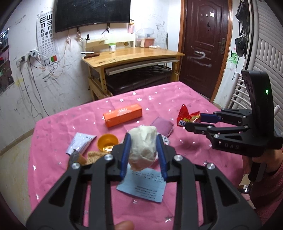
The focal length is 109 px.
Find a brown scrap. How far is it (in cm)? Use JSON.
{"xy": [93, 156], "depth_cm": 15.7}
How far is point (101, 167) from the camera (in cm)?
6.4
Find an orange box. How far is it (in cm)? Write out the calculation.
Pixel: (123, 115)
Edge pixels: (104, 121), (142, 108)
Size in pixels = √((142 − 104)² + (121 − 108)²) = 40 px
True size ≈ 9.2 cm
Distance = focal length × true size ÷ size in pixels = 109 × 9.2 ÷ 40 = 25.1 cm
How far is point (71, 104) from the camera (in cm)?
130.0
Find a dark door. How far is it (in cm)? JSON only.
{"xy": [203, 44], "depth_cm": 133.7}
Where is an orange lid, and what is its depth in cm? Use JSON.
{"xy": [107, 142], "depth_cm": 20.1}
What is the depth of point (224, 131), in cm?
12.0
